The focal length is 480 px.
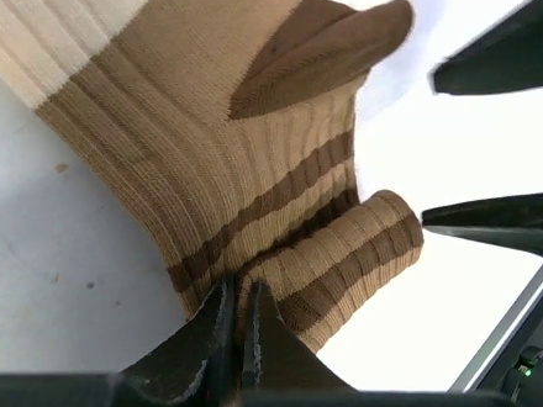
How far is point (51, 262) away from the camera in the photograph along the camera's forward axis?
11.6 cm

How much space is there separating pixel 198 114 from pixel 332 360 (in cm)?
12.5

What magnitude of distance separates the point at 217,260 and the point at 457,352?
0.208 metres

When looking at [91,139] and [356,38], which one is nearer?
[91,139]

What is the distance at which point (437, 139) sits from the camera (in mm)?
222

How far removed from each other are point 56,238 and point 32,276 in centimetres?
1.1

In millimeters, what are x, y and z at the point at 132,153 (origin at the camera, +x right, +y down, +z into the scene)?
(-34, -12, 119)

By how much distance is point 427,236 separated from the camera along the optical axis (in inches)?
9.14

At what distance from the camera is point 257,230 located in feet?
0.482

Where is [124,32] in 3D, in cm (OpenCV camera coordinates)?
(-3.5, -4.0, 11.5)

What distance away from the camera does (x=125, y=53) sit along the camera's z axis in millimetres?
116

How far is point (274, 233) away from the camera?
15.2cm

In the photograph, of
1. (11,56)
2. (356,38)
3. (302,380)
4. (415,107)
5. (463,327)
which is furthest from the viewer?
(463,327)

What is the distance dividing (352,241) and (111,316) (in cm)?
7.5

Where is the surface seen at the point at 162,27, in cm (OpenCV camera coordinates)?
(-2.7, -4.3, 12.1)

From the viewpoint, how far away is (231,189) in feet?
0.452

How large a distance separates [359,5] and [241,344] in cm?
12.5

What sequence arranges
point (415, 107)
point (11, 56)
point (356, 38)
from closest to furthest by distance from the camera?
point (11, 56) → point (356, 38) → point (415, 107)

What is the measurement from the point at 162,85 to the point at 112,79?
1.3 cm

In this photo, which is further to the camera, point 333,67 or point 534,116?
point 534,116

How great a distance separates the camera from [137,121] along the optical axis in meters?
0.119

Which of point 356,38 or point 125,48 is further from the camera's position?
point 356,38

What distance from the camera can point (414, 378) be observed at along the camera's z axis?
256 millimetres
